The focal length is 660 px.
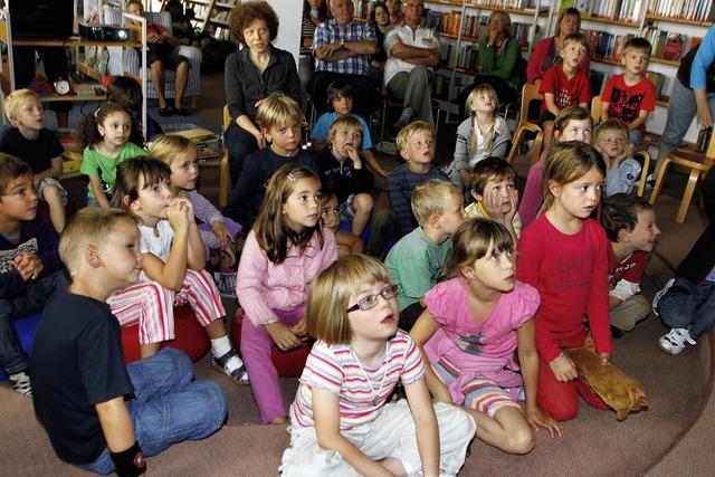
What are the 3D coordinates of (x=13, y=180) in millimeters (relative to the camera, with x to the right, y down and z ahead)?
(-1298, -219, 2504)

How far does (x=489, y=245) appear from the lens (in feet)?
7.03

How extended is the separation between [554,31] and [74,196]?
15.5ft

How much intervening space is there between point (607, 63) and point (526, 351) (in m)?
5.08

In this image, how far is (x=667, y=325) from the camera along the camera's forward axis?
3129mm

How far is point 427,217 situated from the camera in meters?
2.72

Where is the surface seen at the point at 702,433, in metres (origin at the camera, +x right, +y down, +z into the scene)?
(1.24, 0.70, 2.38)

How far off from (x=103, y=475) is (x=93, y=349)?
0.49m

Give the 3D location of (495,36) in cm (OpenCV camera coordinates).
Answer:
(131, -192, 628)

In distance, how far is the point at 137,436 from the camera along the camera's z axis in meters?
1.86

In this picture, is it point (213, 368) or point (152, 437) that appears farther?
point (213, 368)

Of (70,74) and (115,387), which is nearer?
(115,387)

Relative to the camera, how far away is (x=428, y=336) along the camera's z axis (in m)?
2.30

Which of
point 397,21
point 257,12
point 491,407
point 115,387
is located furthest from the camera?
point 397,21

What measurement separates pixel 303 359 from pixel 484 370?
0.68m

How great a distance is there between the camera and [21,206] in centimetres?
252

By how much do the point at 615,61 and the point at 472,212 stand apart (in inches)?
164

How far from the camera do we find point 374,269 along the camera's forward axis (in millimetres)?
1786

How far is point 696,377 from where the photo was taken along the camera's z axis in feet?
9.34

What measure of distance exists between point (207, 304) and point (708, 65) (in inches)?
151

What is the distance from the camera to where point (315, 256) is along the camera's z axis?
2559mm

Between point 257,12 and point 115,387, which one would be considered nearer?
point 115,387

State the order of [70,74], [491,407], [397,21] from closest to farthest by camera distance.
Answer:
[491,407], [70,74], [397,21]
